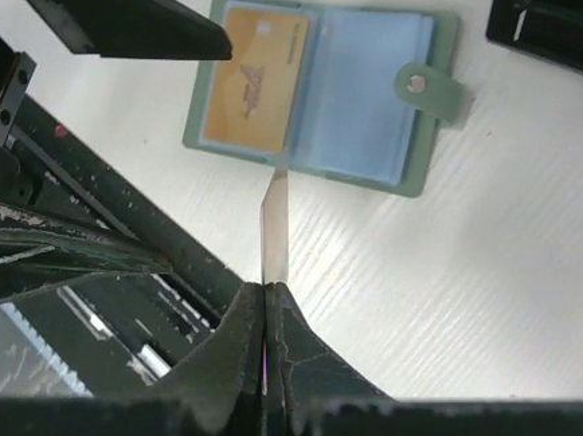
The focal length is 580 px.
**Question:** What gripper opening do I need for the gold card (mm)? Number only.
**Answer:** 54

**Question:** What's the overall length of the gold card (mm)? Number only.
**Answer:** 86

